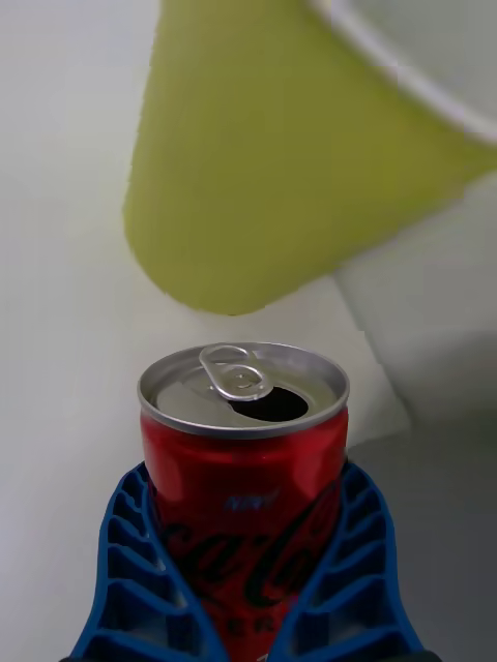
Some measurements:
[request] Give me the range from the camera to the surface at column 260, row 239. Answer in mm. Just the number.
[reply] 228
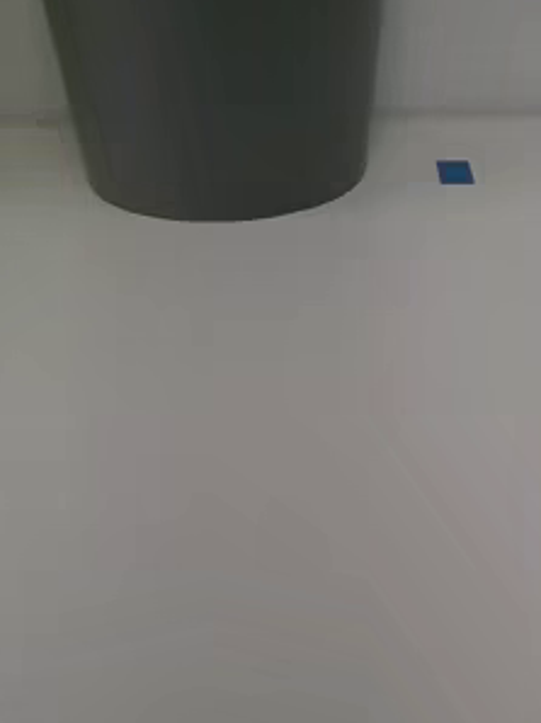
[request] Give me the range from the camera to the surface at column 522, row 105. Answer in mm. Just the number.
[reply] 628
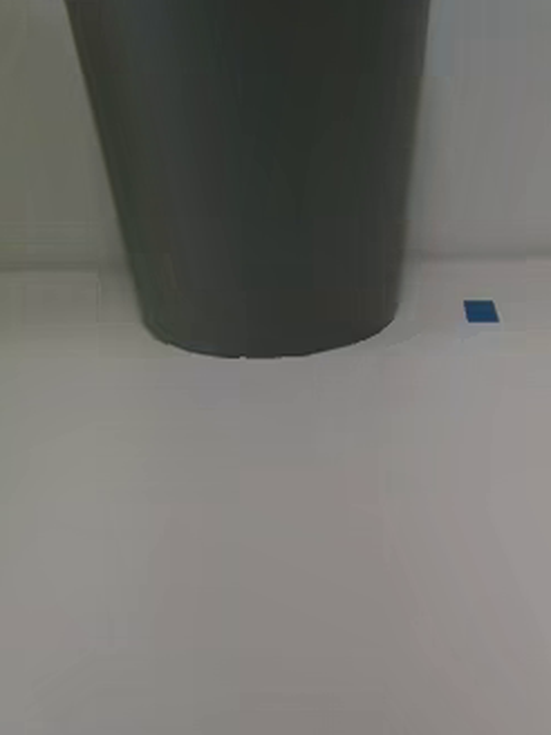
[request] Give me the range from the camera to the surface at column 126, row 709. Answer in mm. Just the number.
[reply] 251
